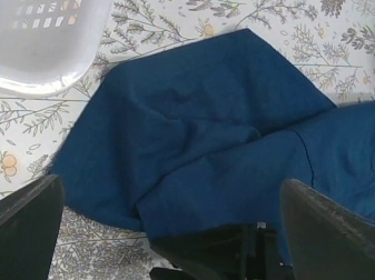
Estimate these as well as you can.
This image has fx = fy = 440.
the navy t-shirt @ (x=216, y=143) horizontal offset from tool tip	Right: 0.041 m.
fingertips to the navy t-shirt @ (x=216, y=143) along approach axis	0.177 m.
